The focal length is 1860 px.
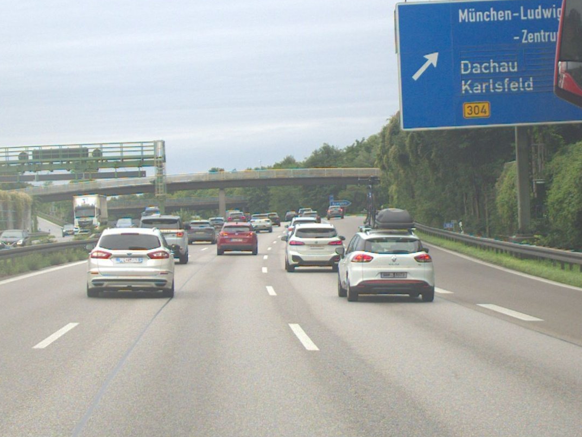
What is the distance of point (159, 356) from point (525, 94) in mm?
52960

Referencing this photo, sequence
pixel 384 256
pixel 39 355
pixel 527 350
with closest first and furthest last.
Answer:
pixel 39 355 < pixel 527 350 < pixel 384 256

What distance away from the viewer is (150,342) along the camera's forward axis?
80.3ft

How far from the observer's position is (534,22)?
240 feet

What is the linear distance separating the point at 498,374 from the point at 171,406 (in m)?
4.96

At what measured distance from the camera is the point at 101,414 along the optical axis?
1525 cm

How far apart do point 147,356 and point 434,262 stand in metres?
14.5

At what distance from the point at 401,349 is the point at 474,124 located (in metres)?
50.3

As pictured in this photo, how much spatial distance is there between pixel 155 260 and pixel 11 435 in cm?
2347

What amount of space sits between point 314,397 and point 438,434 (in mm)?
2933

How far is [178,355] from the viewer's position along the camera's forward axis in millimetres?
22128

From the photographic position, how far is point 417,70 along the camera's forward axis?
241 feet

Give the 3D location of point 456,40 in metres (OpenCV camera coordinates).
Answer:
(6.45, -6.90, 73.31)

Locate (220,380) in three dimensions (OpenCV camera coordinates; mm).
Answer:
(-706, 1610, 18572)

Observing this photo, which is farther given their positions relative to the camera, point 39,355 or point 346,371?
point 39,355

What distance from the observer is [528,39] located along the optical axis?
240ft

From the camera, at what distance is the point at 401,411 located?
51.5 feet

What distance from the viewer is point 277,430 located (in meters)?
14.2

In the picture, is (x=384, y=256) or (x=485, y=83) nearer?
(x=384, y=256)

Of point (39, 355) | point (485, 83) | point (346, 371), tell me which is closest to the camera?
point (346, 371)

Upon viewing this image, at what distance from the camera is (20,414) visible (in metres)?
14.9

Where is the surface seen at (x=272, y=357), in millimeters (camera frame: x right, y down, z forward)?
(-214, 1624, 21828)

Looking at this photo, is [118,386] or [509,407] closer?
[509,407]
